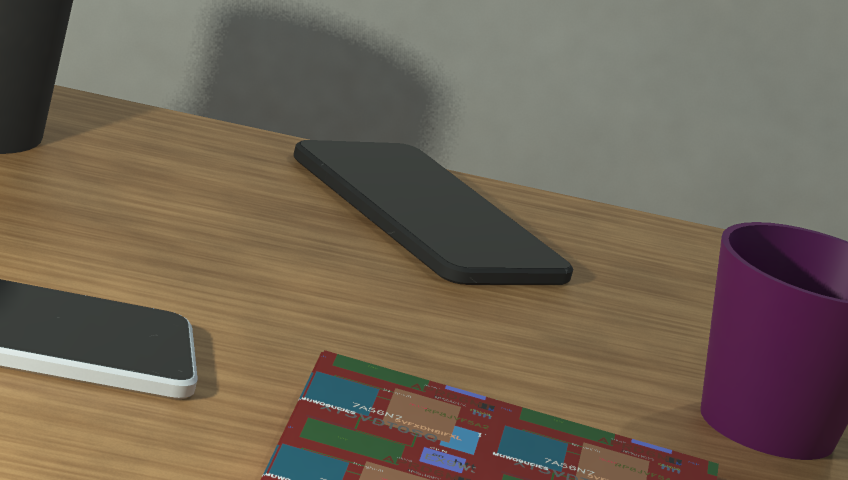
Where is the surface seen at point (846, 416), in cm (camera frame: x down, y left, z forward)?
(7.3, -17.4, 129.5)

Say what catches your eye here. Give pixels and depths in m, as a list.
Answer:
- phone (433,213): 1.440 m

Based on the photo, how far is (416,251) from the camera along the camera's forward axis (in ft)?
4.596

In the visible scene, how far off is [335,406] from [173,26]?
0.655 meters

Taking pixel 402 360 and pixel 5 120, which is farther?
pixel 5 120

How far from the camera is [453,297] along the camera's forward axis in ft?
4.490

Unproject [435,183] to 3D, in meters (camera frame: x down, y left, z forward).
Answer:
(-0.027, -0.005, 1.480)

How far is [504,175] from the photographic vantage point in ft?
6.073

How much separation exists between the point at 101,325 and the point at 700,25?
27.13 inches

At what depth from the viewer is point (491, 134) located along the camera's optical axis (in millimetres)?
1841

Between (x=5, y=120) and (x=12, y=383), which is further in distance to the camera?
(x=5, y=120)

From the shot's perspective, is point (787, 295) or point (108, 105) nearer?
point (787, 295)

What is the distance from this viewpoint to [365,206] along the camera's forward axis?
4.707ft

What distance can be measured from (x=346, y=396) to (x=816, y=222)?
28.82 inches

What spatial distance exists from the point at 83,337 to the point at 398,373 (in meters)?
0.125

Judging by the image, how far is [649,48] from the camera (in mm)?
1829

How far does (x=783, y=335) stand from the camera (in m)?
1.266

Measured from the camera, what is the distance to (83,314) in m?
1.225
